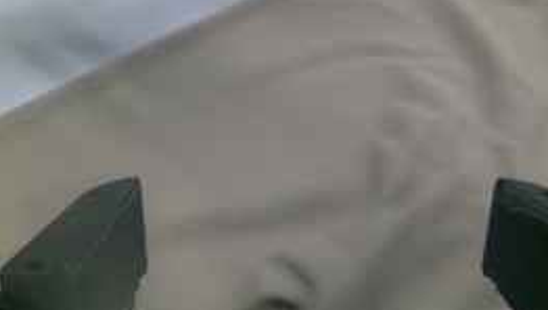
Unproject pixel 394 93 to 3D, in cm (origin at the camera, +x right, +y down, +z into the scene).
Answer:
(5.5, -2.8, 20.9)

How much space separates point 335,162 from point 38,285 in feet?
0.44

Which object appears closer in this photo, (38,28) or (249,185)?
(249,185)

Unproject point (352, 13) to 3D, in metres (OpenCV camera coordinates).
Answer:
(0.044, -0.079, 0.257)

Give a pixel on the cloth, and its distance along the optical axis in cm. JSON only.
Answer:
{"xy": [281, 300], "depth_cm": 14.8}

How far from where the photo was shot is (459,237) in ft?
0.51

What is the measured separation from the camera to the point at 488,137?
18.6 centimetres

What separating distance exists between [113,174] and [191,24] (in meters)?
0.11

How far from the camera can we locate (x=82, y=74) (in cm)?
23.4

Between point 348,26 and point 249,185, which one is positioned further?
point 348,26

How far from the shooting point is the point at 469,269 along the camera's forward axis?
14.8 centimetres

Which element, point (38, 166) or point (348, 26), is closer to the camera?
point (38, 166)

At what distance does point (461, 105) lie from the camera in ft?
0.66

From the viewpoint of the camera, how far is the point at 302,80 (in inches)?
8.67

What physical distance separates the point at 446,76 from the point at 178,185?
13.2 centimetres

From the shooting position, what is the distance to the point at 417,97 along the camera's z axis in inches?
8.10

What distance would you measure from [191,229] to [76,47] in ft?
0.47

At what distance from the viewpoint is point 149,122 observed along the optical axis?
20.7cm
